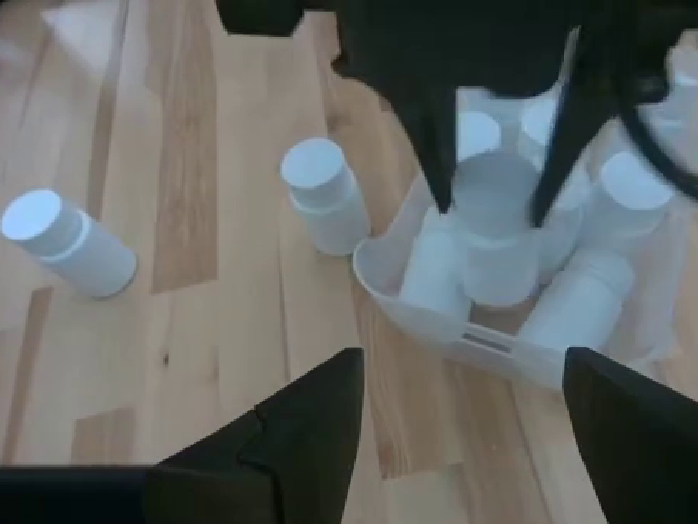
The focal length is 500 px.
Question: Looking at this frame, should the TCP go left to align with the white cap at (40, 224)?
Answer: Yes.

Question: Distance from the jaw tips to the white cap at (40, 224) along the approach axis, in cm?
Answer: 17.5

